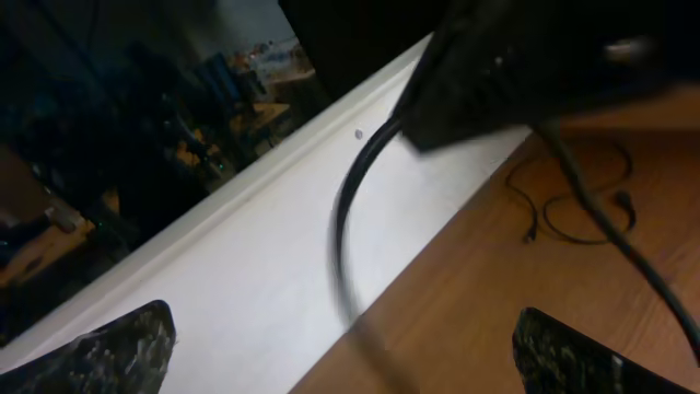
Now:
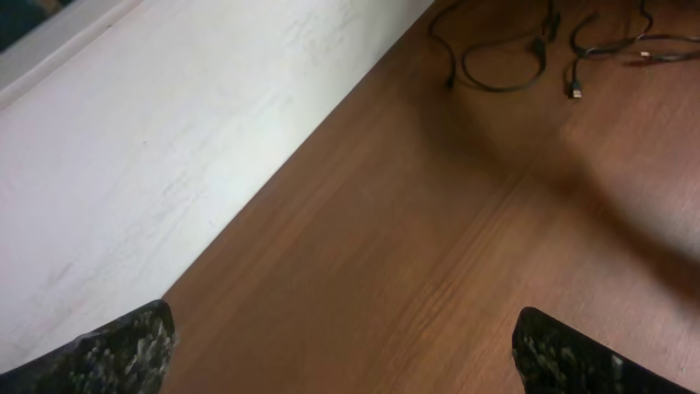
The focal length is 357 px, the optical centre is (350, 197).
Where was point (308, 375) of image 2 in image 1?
out of view
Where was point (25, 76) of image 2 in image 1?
[186, 239]
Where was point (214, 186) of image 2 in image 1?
[306, 327]
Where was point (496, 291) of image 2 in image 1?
out of view
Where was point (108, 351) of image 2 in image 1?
on the gripper
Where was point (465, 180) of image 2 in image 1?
hidden
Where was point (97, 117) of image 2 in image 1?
[225, 268]
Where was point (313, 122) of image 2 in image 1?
[398, 267]
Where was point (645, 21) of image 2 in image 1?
out of view
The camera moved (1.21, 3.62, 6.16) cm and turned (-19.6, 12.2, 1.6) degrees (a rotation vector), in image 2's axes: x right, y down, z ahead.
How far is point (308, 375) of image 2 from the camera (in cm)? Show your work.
In image 1: out of view, so can't triangulate
Estimated depth ≈ 48.9 cm
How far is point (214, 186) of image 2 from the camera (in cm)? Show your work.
In image 1: (306, 327)
Lens distortion: small
Corrected for the turn = (306, 327) rotated by (19.6, -12.2, -1.6) degrees = (232, 204)
Parallax in x = 232 − 214 = 18 px
Pixels from centre = 232 − 350 = -118 px
Depth = (focal length × move right − pixels from centre × move ahead) ÷ parallax = (357 × 1.21 − (-118) × 6.16) ÷ 18 = (431.97 − (-726.88)) ÷ 18 = 1158.85 ÷ 18 = 64.4 cm
